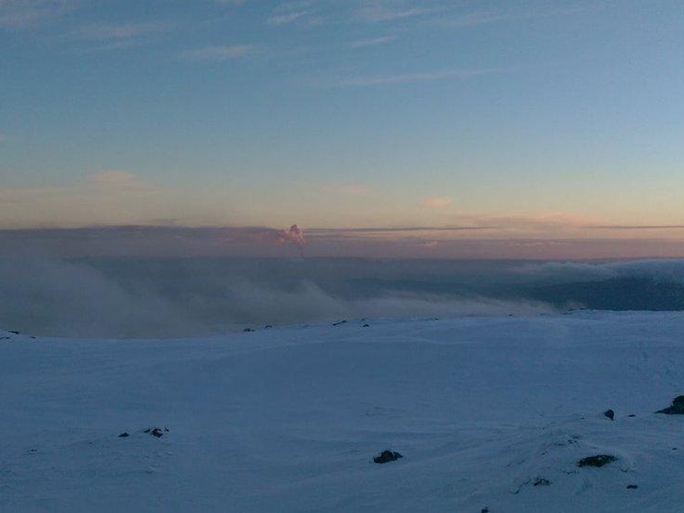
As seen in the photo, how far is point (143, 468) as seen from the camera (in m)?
12.0

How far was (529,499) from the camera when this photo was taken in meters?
8.37

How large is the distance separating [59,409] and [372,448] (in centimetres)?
922

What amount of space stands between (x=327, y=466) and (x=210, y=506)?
93.2 inches

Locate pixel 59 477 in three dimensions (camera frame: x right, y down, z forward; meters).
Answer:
(-4.84, 3.80, 11.70)

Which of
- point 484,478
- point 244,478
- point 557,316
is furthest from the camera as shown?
point 557,316

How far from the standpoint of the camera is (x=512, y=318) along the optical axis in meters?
31.1

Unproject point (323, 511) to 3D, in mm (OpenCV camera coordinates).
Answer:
(-245, 3462, 9213)

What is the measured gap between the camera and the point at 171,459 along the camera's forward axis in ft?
41.4

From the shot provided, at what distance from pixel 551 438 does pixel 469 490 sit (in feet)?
5.80

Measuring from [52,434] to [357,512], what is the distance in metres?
8.85

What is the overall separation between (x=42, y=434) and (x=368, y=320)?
22.0 m

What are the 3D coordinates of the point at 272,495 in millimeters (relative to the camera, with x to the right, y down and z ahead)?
(-1049, 3615, 10269)

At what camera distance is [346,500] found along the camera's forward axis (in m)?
9.51

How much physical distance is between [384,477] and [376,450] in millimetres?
2144

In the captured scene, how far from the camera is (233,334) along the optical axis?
33.1 m

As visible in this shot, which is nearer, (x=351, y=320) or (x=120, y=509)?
(x=120, y=509)

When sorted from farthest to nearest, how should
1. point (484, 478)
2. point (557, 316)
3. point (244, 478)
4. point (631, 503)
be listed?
1. point (557, 316)
2. point (244, 478)
3. point (484, 478)
4. point (631, 503)

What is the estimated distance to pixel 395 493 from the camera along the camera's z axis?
9.51m

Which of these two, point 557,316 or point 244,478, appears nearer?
point 244,478

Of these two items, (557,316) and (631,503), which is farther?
(557,316)

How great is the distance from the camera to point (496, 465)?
32.5 ft

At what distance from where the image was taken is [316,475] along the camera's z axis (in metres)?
11.3
